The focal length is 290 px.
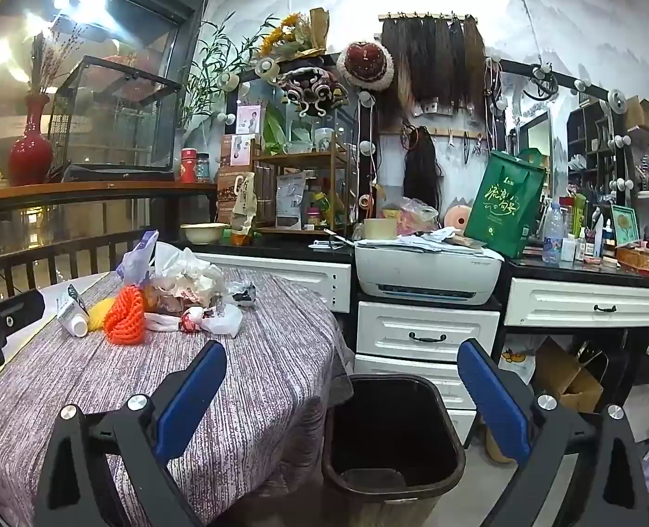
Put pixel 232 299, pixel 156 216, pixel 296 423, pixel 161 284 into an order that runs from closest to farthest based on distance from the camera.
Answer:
1. pixel 296 423
2. pixel 161 284
3. pixel 232 299
4. pixel 156 216

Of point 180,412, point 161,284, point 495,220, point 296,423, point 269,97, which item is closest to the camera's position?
point 180,412

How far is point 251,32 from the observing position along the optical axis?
44.14 inches

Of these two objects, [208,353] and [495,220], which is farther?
[495,220]

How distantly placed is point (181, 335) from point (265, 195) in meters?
0.929

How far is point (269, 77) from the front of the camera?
1147mm

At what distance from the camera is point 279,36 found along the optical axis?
1.057 meters

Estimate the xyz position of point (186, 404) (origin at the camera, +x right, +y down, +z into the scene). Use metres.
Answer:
(-0.045, 0.045, 0.077)

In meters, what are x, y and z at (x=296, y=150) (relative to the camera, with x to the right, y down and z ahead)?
(-0.117, -0.462, 1.106)

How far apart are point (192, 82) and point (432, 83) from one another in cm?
128.9

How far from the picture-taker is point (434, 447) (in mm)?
414

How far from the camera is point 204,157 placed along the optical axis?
126.2 centimetres

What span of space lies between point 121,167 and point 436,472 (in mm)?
1366

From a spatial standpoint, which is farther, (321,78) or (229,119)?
(229,119)

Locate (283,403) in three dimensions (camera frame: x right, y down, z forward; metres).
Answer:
(-0.039, 0.129, 0.242)

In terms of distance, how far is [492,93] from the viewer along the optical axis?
2.770 feet

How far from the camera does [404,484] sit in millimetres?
501

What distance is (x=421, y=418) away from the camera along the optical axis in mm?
508

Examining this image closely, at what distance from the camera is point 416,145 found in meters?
1.015

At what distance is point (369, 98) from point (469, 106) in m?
0.419

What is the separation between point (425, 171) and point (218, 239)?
83.6 centimetres

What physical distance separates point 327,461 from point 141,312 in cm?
32.4

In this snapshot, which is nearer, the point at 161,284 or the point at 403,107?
the point at 161,284
